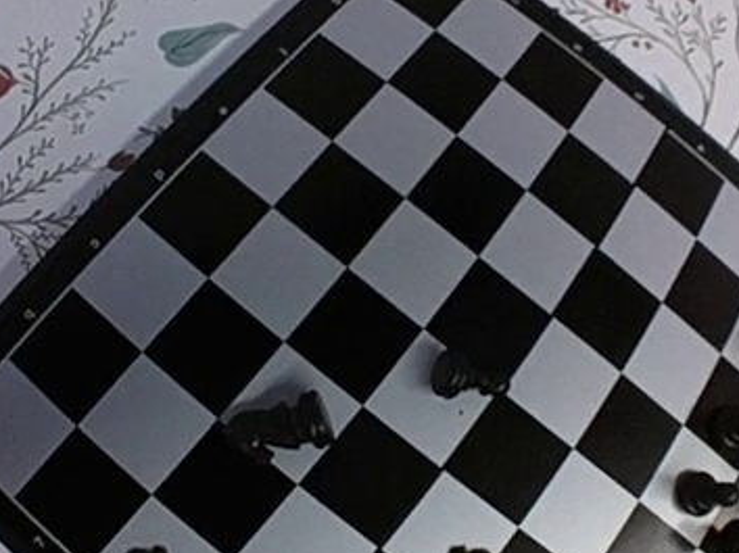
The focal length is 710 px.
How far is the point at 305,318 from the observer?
224 millimetres

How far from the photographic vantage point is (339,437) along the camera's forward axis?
0.710ft

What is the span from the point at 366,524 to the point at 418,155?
12.4 centimetres

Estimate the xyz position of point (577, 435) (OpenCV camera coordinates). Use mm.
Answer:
(69, 53, 228)

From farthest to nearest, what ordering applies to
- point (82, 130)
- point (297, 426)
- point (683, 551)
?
1. point (82, 130)
2. point (683, 551)
3. point (297, 426)

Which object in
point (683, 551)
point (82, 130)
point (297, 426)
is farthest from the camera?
point (82, 130)

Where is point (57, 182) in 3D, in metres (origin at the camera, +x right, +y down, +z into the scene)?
(-0.112, -0.033, 0.239)

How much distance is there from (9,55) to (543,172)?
0.693 ft

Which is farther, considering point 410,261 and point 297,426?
point 410,261

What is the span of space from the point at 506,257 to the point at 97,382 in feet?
0.458

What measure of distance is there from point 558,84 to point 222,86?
0.126 m

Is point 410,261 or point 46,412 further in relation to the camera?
point 410,261

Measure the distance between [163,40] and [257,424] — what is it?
0.153 metres

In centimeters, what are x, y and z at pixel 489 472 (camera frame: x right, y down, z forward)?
(3.9, 6.3, 22.0)

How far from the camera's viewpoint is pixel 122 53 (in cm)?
25.5

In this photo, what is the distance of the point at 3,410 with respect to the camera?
0.663 ft

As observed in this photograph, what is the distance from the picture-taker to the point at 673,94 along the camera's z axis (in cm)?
28.9

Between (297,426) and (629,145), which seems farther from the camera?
(629,145)

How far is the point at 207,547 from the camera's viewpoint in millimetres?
202

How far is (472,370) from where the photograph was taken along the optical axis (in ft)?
0.716

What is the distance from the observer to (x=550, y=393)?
0.753 ft

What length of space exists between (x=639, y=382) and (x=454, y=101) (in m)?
0.120

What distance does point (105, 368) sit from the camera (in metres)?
0.211
